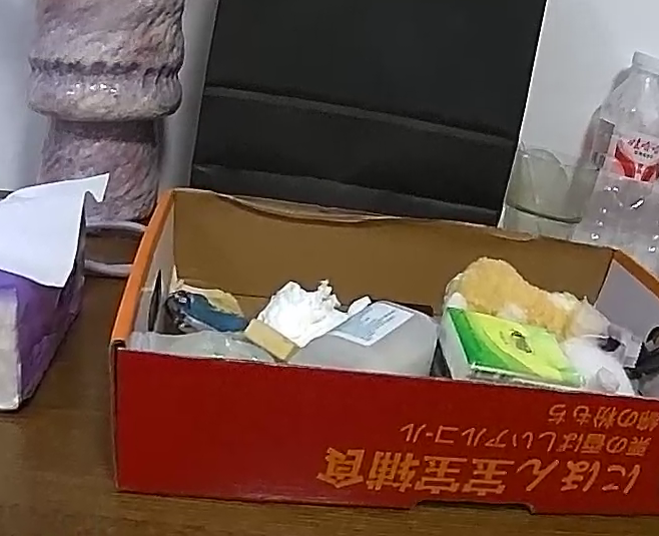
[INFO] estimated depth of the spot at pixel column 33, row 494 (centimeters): 29.3
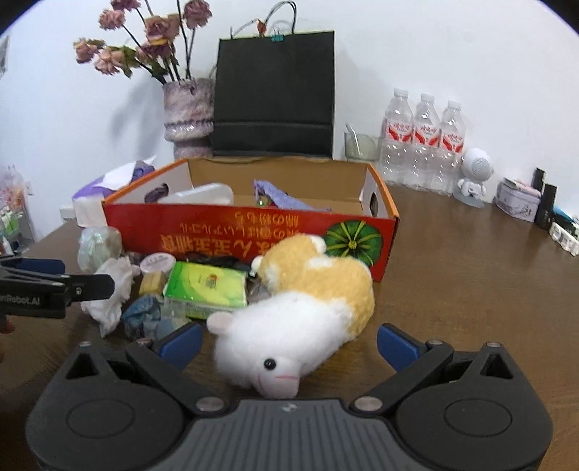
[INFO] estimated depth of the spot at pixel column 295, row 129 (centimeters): 48.8
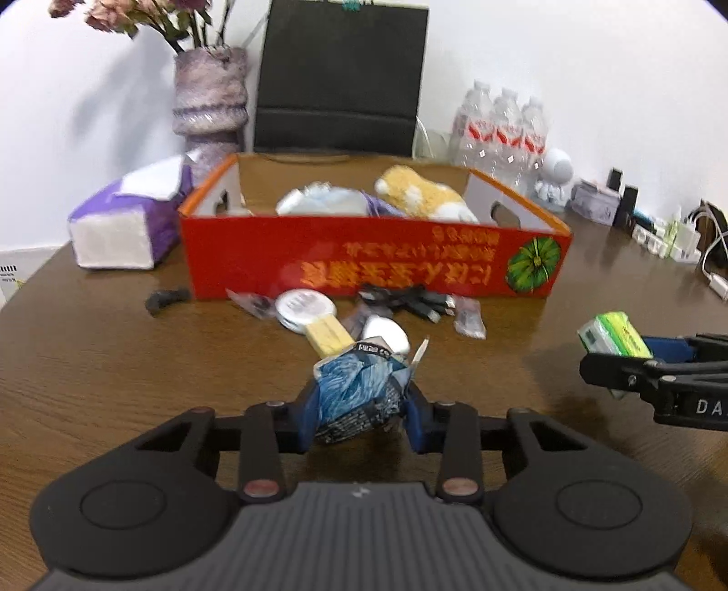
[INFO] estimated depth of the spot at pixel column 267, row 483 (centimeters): 6.1
